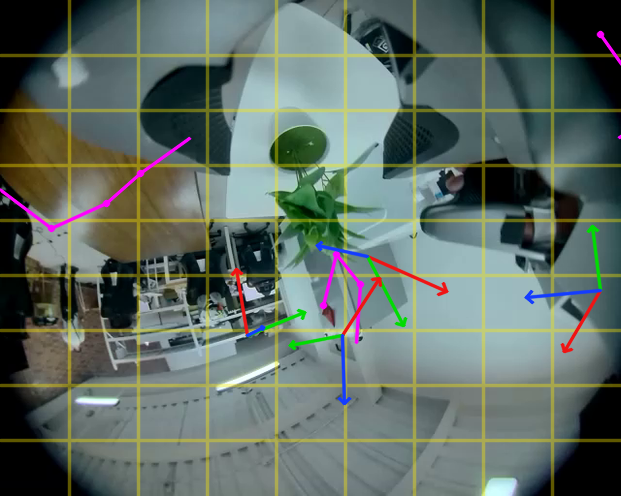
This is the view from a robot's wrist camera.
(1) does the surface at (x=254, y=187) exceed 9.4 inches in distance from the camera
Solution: Yes
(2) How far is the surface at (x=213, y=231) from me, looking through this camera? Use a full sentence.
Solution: The surface at (x=213, y=231) lies at roughly 82.6 inches from the camera.
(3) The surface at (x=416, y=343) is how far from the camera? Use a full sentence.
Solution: The surface at (x=416, y=343) has a depth from the camera of 37.9 inches.
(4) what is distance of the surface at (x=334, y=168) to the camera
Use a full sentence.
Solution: The surface at (x=334, y=168) sits 17.1 inches from the camera.
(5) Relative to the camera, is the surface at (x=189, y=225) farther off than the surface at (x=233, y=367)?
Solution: No
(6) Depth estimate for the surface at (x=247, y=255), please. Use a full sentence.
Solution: In camera coordinates, the surface at (x=247, y=255) has a depth of 88.1 inches.
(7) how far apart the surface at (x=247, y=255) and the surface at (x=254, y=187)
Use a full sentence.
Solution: The distance separating the surface at (x=247, y=255) and the surface at (x=254, y=187) is roughly 79.5 inches.
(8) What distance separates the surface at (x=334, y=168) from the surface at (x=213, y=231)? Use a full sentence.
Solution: A string stretched from the surface at (x=334, y=168) to the surface at (x=213, y=231) would measure 90.9 inches.
